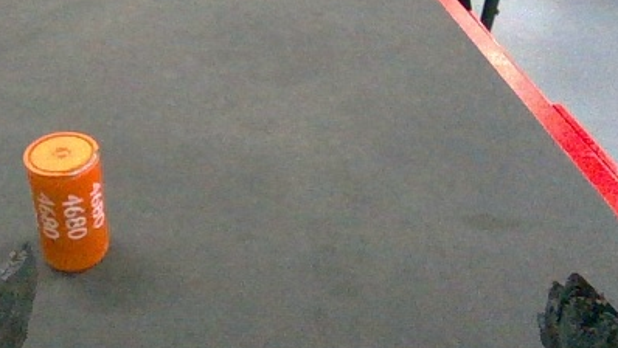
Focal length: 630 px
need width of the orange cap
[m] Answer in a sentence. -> It's about 0.043 m across.
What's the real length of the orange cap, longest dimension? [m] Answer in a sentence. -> I'd put the orange cap at 0.092 m.
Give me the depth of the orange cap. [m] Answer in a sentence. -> It's 0.370 m away.
